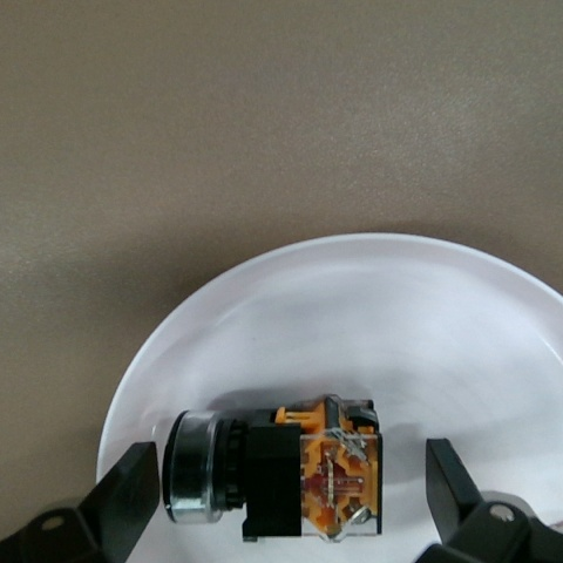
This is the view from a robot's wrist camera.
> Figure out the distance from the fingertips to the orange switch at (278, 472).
roughly 2.6 cm
